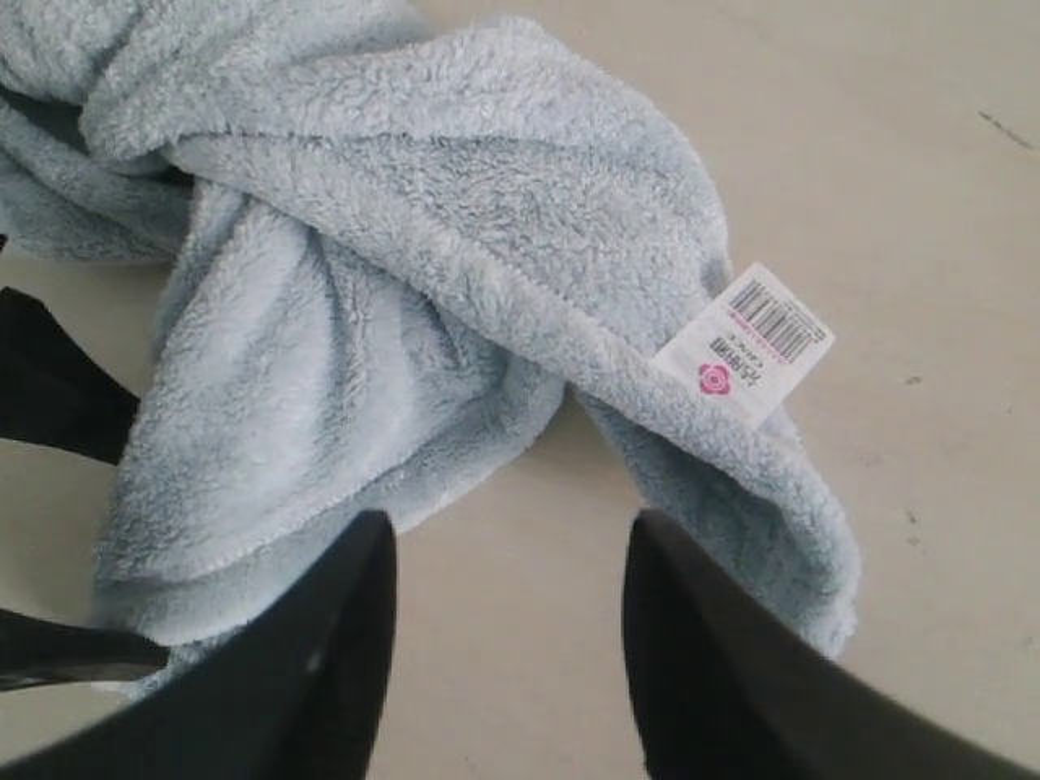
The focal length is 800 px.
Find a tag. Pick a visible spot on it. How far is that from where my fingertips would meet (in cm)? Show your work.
Where the fingertips would meet: at (514, 569), depth ≈ 12.0 cm
Tag: at (756, 342), depth ≈ 20.2 cm
Forward = object depth - fingertip depth = 20.2 - 12.0 = 8.2 cm
Right of the fingertips ≈ 6.0 cm
Down from the fingertips ≈ -3.6 cm
Straight-line distance = sqrt(forward^2 + right^2 + down^2) = sqrt(8.2^2 + 6.0^2 + (-3.6)^2) = 10.8 cm
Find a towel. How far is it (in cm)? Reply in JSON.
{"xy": [424, 231], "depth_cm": 19.6}
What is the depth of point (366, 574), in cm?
9.6
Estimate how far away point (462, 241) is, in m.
0.200
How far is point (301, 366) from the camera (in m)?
0.213
